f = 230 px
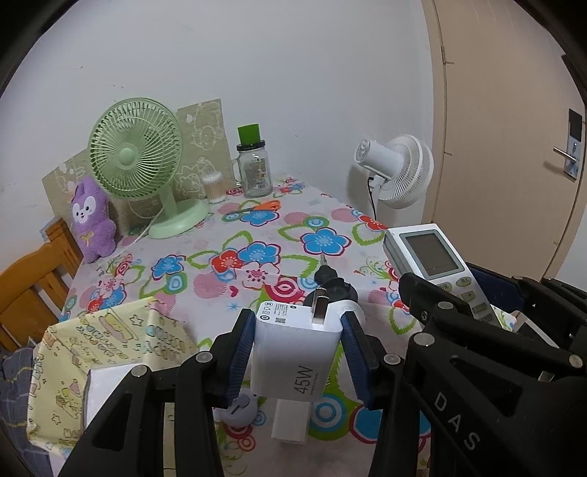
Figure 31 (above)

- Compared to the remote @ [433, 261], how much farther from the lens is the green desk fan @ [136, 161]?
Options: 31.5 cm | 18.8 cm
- 18.8 cm
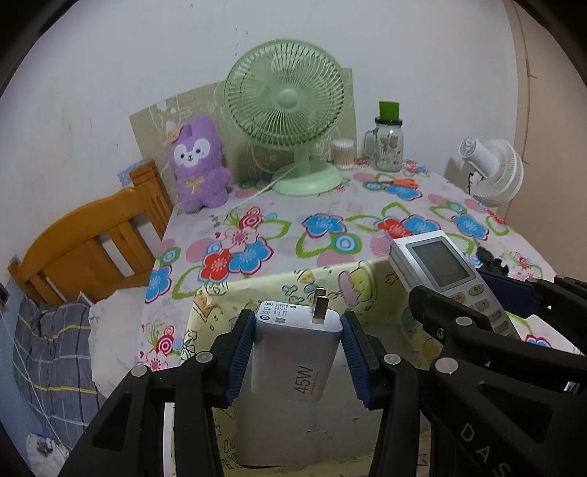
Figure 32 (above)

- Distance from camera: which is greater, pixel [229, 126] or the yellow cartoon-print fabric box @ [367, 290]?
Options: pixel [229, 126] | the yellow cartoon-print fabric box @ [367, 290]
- pixel [229, 126]
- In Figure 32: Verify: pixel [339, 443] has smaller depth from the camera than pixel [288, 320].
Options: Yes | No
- No
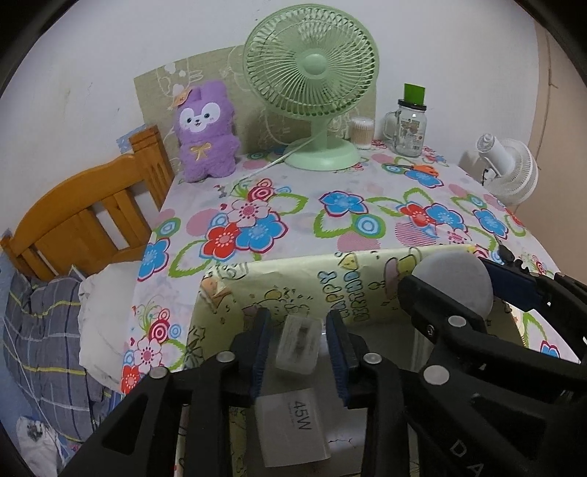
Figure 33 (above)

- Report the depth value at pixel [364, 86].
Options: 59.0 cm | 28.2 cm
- 28.2 cm
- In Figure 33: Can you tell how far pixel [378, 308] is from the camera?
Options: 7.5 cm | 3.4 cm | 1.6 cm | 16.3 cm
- 16.3 cm
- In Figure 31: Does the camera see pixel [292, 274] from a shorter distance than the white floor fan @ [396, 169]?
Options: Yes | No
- Yes
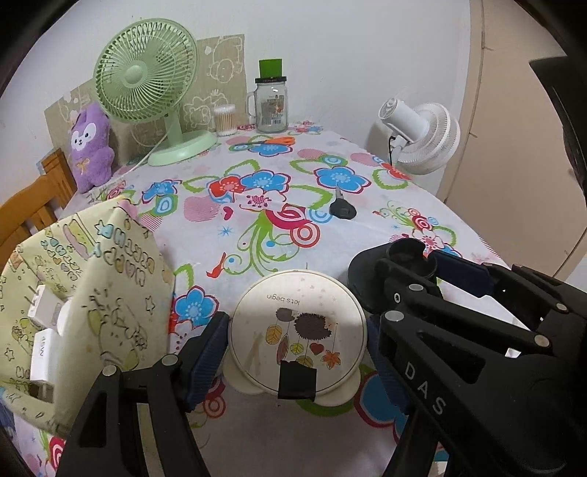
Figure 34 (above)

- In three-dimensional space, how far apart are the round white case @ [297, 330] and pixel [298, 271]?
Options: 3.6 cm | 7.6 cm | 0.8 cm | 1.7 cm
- 3.6 cm
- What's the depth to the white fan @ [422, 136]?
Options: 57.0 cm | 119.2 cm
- 57.0 cm
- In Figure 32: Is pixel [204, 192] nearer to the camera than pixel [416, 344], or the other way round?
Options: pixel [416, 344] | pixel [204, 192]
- pixel [416, 344]
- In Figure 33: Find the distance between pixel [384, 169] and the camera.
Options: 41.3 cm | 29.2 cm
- 41.3 cm
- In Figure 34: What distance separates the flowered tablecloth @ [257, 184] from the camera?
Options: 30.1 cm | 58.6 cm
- 30.1 cm
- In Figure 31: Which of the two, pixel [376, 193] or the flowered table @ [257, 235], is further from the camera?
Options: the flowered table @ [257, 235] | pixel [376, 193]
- pixel [376, 193]
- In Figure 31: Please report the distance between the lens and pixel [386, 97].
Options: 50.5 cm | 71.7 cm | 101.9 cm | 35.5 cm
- 71.7 cm
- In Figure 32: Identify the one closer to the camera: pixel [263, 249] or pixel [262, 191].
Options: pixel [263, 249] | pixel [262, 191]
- pixel [263, 249]
